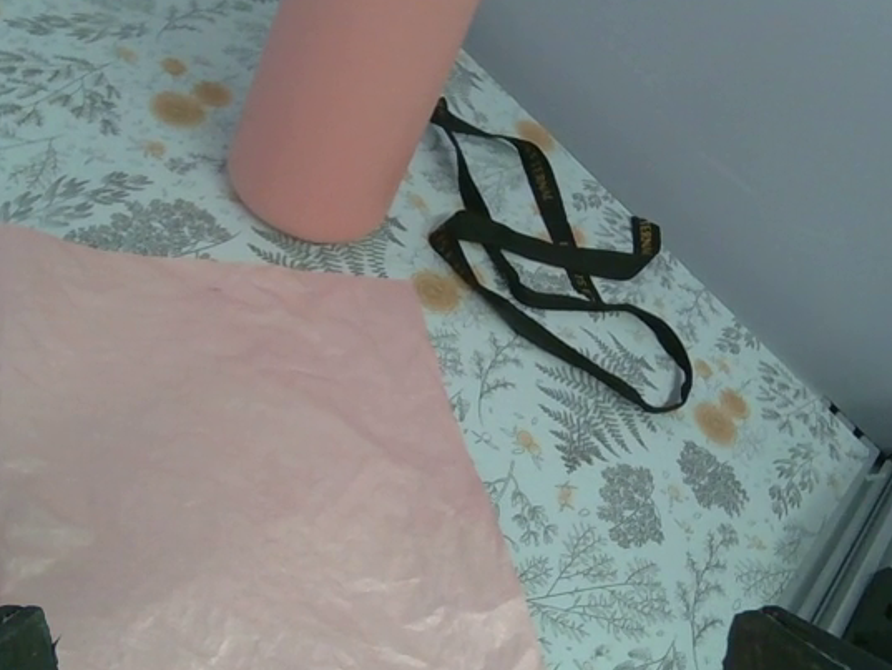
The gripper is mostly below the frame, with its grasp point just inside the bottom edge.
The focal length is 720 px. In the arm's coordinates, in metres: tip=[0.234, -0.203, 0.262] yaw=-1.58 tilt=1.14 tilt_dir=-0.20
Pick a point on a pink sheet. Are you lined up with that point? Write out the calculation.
Pink sheet: pixel (0, 416)
Where the gripper would land if it went straight down: below the image
Gap right in the image ≈ -0.110 m
Gap up in the image ≈ 0.173 m
Image right, in the arm's axes = (cos(yaw), sin(yaw)) = (cos(-1.58), sin(-1.58)) = (-0.009, -1.000)
Image up, in the arm's axes = (-sin(yaw), cos(yaw)) = (1.000, -0.009)
Move = gap right × image right + gap up × image up = -0.110 × (-0.009, -1.000) + 0.173 × (1.000, -0.009) = (0.174, 0.108) m
Target = tip + move = (0.234, -0.203) + (0.174, 0.108) = (0.408, -0.095) m
Length of the move = √(0.174² + 0.108²) = 0.205 m
Lined up (within 0.02 m)? 0.205 ≥ 0.02, so no
